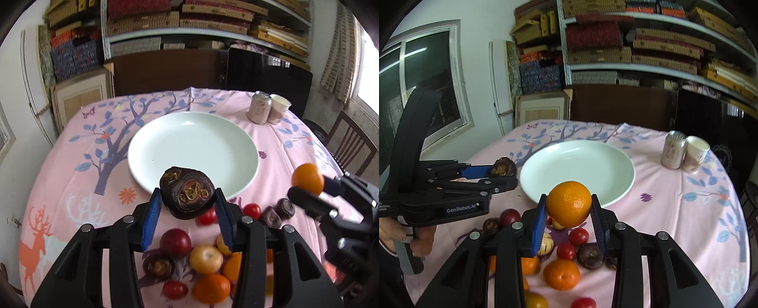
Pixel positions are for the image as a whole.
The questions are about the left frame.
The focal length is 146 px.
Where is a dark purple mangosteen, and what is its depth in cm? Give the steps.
Position in the image: (186, 192)
Endpoints: (160, 192), (214, 194)
Size in the image = √((214 - 160)² + (194 - 192)²) = 54 px
Actual size ≈ 4.2 cm
Depth = focal length · actual size / size in the image = 146 · 4.2 / 54 = 11.4 cm
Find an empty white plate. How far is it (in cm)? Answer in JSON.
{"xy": [189, 137], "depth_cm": 34.0}
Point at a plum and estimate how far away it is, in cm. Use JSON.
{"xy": [175, 241], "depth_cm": 15.5}
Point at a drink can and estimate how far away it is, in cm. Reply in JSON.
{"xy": [259, 108], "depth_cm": 37.2}
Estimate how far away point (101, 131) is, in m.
0.361
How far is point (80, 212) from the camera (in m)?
0.197
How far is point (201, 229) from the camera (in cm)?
19.9
